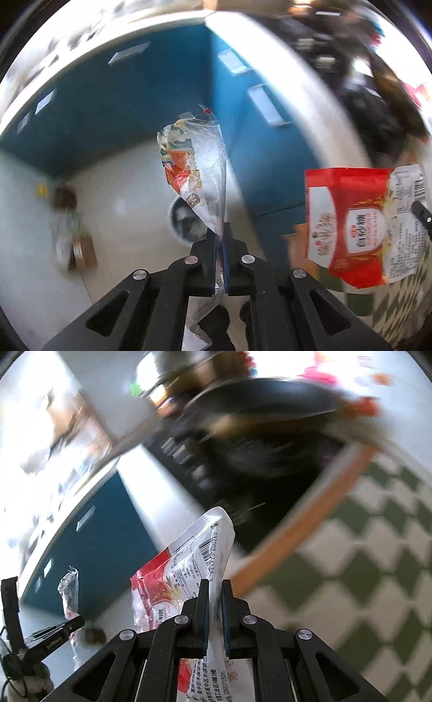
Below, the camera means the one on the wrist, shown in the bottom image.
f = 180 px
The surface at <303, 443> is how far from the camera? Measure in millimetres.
365 mm
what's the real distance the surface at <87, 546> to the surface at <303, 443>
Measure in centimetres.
106.5 cm
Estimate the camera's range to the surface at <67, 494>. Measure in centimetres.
68.5 cm
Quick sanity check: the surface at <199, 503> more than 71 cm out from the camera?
no
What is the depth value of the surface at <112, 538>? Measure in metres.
0.915 m
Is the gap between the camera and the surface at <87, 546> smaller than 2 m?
yes
